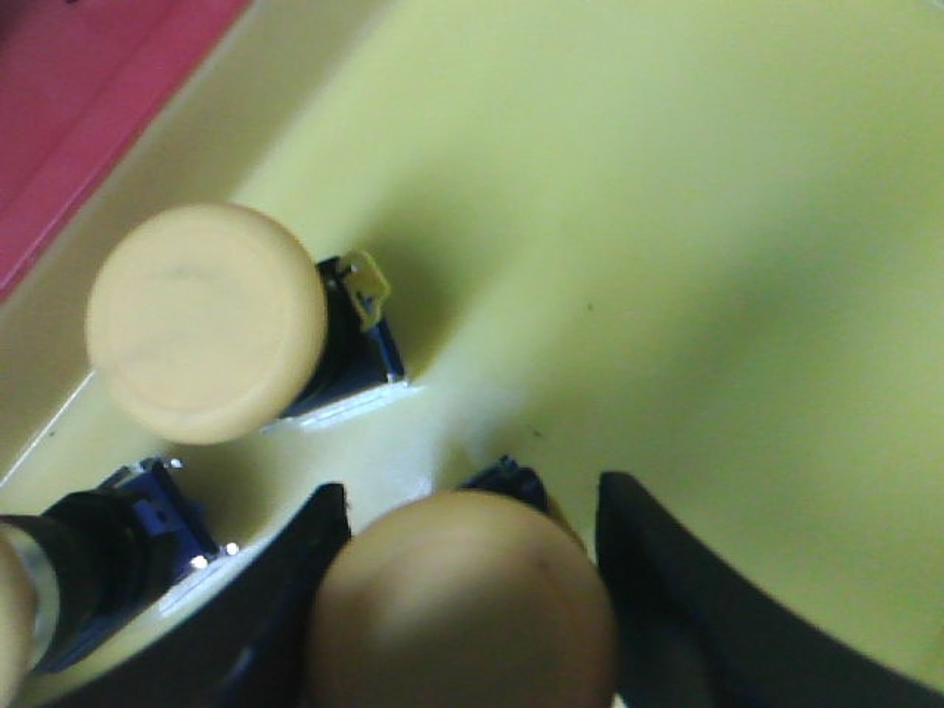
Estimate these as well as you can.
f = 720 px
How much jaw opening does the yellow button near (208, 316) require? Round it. To fit around the yellow button near (208, 316), the fingers should spread 4 centimeters.
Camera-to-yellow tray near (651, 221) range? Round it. Seen from the camera, the yellow tray near (651, 221) lies at a depth of 18 centimeters.
